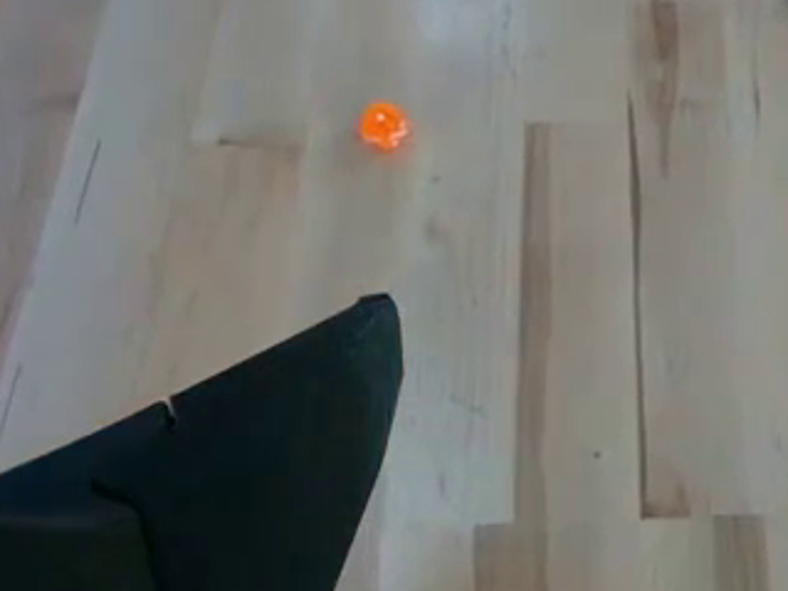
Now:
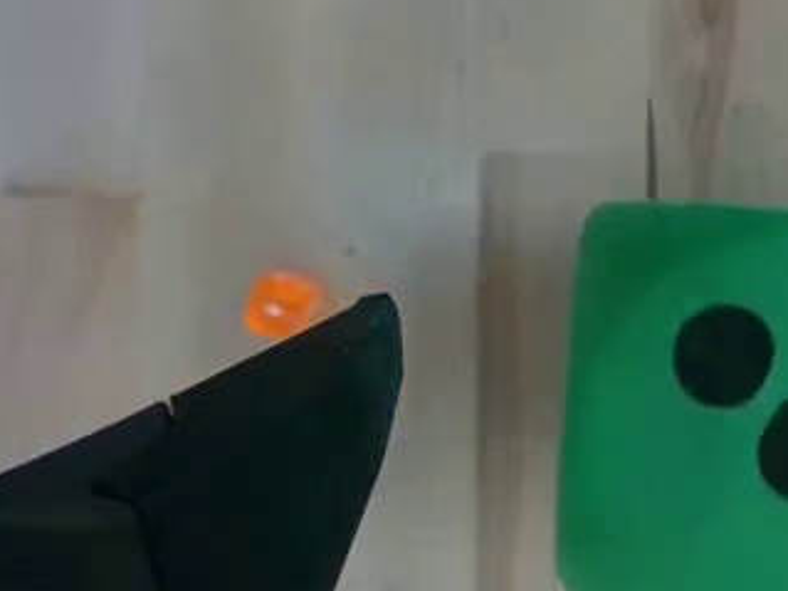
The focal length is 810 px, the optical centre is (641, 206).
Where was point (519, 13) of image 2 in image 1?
[548, 48]
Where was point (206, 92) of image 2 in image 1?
[353, 88]
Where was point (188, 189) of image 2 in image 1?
[336, 141]
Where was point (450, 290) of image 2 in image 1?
[503, 201]
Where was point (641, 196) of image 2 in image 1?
[625, 147]
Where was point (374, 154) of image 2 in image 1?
[457, 122]
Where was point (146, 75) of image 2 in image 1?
[316, 78]
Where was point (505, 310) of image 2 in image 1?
[539, 213]
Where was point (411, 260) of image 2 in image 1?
[478, 183]
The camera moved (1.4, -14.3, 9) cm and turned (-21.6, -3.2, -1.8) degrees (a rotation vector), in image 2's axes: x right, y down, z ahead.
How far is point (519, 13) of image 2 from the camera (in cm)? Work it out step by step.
Same point in image 1: (548, 48)
Lens distortion: small
Without the rotation = (548, 48) rotated by (21.6, 3.2, 1.8) degrees = (594, -314)
Shift in y = -314 - 13 = -327 px
Pixels from centre = -314 - 206 = -520 px
Depth = (focal length × move down - pixels from centre × move ahead) / shift = (810 × (-14.3) - (-520) × 9) / (-327) = (-11583 - (-4680)) / (-327) = -6903 / (-327) = 21.1 cm
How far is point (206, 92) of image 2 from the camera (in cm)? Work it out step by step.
Same point in image 1: (353, 88)
Lens distortion: small
Without the rotation = (353, 88) rotated by (21.6, 3.2, 1.8) degrees = (376, -264)
Shift in y = -264 - 92 = -356 px
Pixels from centre = -264 - 206 = -470 px
Depth = (focal length × move down - pixels from centre × move ahead) / shift = (810 × (-14.3) - (-470) × 9) / (-356) = (-11583 - (-4230)) / (-356) = -7353 / (-356) = 20.7 cm
